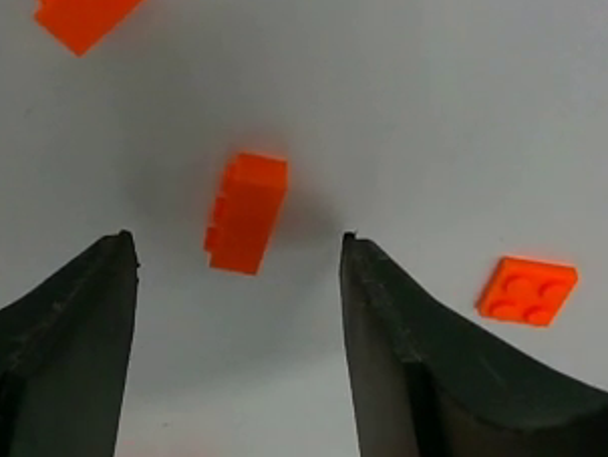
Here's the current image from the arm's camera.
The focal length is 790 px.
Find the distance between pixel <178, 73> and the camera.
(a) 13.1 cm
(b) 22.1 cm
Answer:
(a) 13.1 cm
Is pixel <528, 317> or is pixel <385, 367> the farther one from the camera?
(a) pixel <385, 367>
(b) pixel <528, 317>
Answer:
(b) pixel <528, 317>
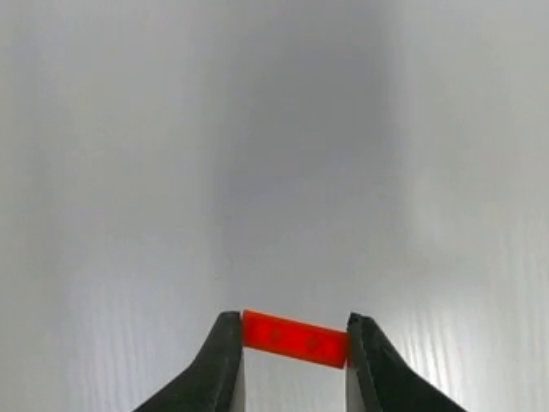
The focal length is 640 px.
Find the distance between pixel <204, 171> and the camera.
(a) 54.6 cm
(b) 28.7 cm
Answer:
(b) 28.7 cm
